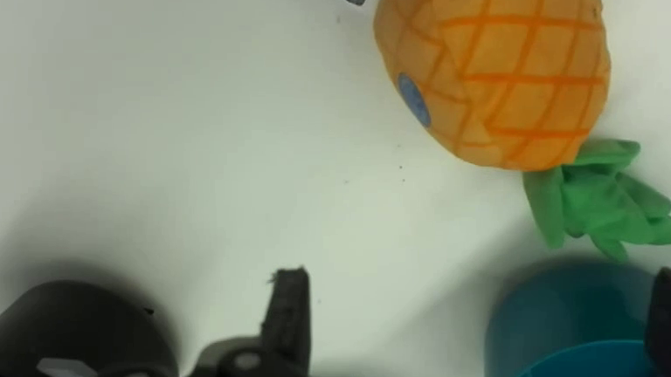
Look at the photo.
Please compute the straight-line distance between the point at <279, 148> and the point at <277, 259>. I need it in inches. Format: JSON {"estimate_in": 2.7}
Please compute the straight-line distance between the point at <33, 65> and the point at <281, 197>. I need it in inches. Format: JSON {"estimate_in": 5.8}
Please compute the straight-line distance between the point at <238, 154> and the point at <670, 292>. I need it in inches. Format: JSON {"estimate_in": 9.5}
What's the camera's distance to the point at <281, 197>? I need it in inches. Format: JSON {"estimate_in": 13.9}
